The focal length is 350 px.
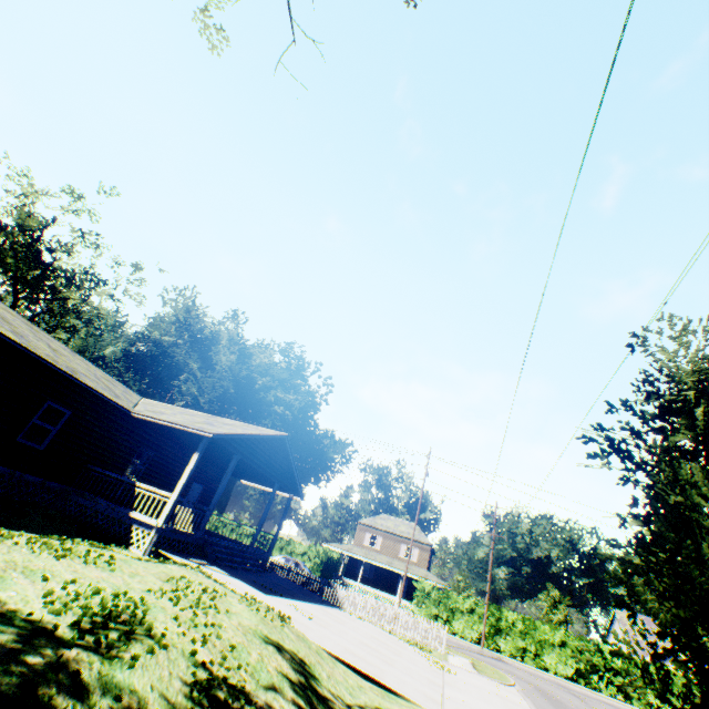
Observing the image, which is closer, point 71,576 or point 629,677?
point 629,677

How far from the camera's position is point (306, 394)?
66.4 m

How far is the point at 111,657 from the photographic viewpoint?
432 centimetres

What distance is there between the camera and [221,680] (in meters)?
5.34

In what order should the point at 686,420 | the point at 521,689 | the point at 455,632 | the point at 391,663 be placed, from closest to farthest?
the point at 686,420, the point at 391,663, the point at 521,689, the point at 455,632

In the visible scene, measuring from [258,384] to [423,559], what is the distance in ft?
138

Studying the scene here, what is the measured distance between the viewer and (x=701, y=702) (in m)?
3.21

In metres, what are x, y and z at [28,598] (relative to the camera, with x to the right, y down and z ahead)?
(-4.57, 3.42, 4.96)

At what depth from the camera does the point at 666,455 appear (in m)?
4.95

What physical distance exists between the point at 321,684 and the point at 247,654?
209 cm

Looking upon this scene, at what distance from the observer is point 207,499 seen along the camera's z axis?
73.7 ft

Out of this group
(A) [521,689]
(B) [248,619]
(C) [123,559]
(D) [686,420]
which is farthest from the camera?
(A) [521,689]

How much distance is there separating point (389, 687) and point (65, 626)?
890 centimetres

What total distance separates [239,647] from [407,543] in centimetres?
4653

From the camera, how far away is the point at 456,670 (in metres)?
15.7

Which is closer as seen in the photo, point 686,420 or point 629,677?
point 629,677

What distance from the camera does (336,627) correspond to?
13.3 meters

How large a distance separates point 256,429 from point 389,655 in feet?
36.1

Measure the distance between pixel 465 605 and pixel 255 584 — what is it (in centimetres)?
2684

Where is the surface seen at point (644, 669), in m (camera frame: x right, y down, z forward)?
(2.90, 3.16, 3.55)

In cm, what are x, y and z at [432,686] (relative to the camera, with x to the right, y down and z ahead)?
(250, 1062, 1135)

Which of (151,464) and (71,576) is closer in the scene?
(71,576)

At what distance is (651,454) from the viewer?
498cm
